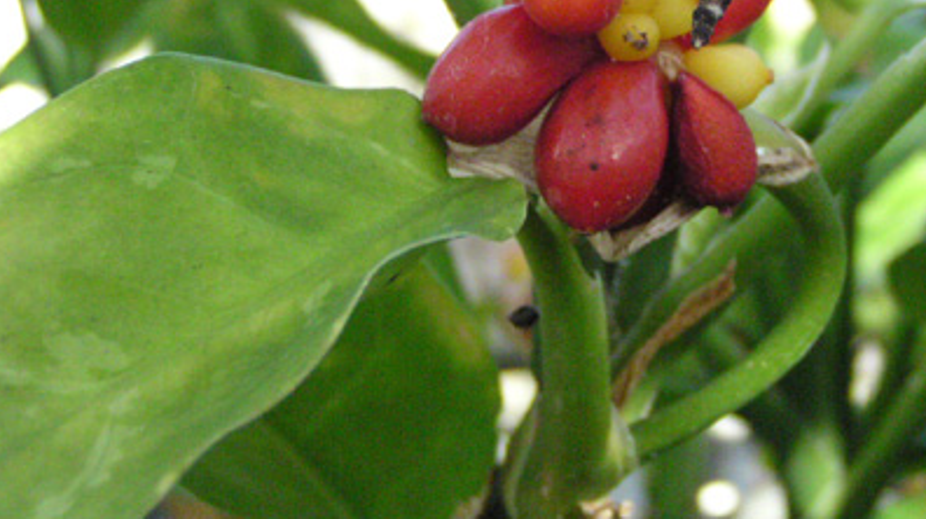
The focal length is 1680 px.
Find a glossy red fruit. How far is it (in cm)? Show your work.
Pixel: (499, 75)
Edges: (424, 118), (590, 38)
Size in the image = sqrt((590 - 424)^2 + (118 - 38)^2) = 184 px
Real size: about 1.3 cm
Distance = focal length * real size / size in the image = 1680 * 1.3 / 184 = 11.9 cm
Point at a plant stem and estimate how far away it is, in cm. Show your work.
Pixel: (779, 337)
Edges: (644, 457), (835, 202)
Size in the image = sqrt((835 - 644)^2 + (457 - 202)^2) = 319 px
Real size: about 2.6 cm
Distance = focal length * real size / size in the image = 1680 * 2.6 / 319 = 13.7 cm
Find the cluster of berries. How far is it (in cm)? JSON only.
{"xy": [611, 61], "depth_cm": 12.0}
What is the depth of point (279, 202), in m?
0.12
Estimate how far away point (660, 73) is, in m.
0.12
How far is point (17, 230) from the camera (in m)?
0.12
